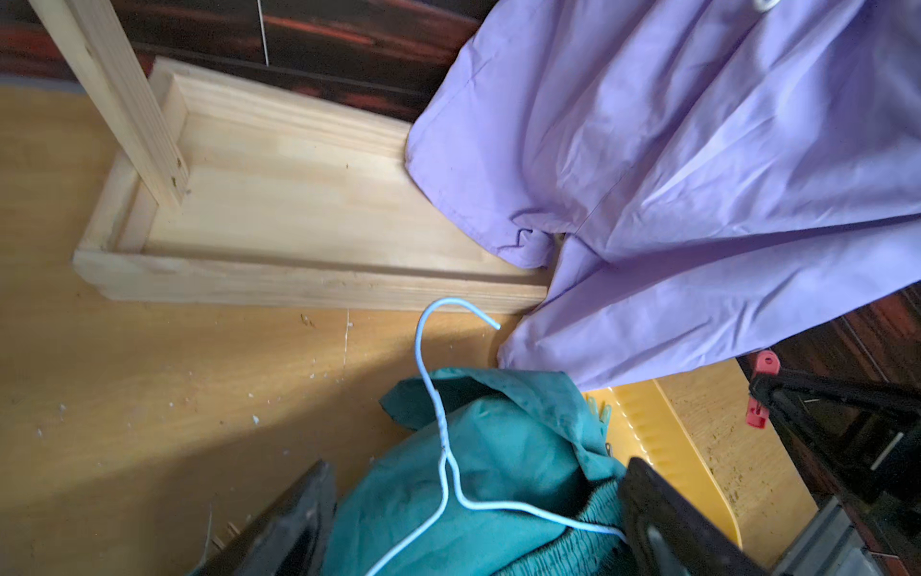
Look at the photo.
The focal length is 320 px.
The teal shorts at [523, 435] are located 156 mm from the end effector's fingertips.
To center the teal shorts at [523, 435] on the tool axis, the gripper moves 38 mm to the right and 108 mm down.
